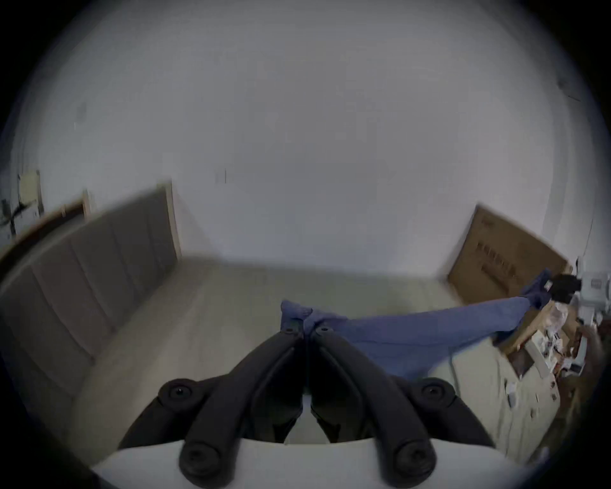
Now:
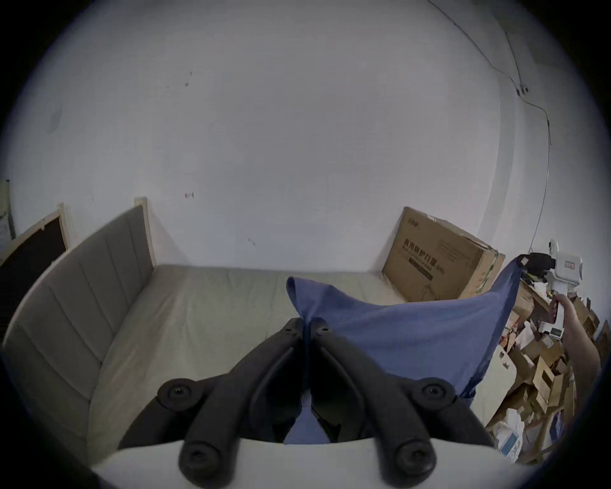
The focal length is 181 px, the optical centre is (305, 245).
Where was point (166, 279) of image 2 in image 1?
[191, 272]
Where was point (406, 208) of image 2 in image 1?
[478, 206]
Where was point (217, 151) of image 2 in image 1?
[256, 118]
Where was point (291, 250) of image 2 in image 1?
[347, 246]
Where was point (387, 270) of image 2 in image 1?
[454, 276]
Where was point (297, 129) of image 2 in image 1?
[356, 94]
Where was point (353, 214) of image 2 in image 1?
[424, 205]
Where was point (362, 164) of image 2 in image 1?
[434, 142]
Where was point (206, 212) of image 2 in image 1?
[241, 194]
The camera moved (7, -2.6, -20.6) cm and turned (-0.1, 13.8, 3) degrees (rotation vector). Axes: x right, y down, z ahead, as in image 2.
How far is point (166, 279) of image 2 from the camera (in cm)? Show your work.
In image 1: (191, 272)
Lens distortion: too large to triangulate
Depth by eye ≈ 73.6 cm
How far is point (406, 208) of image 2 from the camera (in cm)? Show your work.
In image 1: (478, 206)
Lens distortion: too large to triangulate
Depth by eye ≈ 105.8 cm
